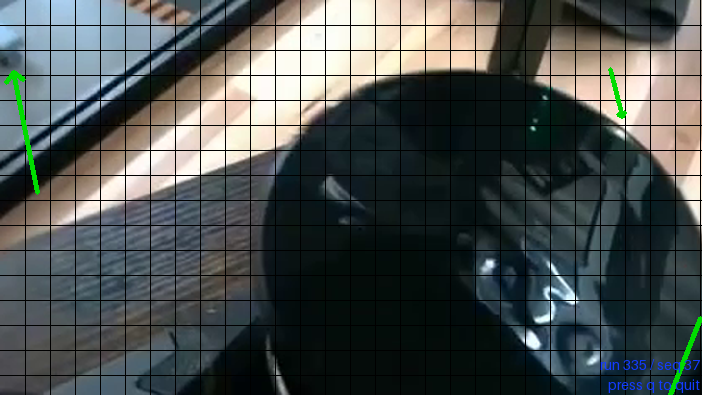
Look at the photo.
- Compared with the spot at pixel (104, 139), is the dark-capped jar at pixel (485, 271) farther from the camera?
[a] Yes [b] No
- b
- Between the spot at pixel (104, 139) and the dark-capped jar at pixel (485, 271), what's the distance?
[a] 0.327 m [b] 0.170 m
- a
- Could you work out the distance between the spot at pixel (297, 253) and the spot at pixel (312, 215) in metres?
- 0.006 m
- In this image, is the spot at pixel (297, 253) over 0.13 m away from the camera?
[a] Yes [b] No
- b
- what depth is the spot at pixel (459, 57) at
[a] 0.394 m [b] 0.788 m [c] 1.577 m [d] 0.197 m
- a
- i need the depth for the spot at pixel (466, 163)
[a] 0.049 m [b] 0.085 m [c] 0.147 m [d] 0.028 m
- b
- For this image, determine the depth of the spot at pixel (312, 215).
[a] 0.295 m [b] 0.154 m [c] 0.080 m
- c
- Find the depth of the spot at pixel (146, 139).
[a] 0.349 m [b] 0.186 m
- a
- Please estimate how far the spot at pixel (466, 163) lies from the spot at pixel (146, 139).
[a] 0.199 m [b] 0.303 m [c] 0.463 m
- b
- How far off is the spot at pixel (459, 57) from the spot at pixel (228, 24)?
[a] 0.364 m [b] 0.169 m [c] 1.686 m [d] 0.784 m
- b
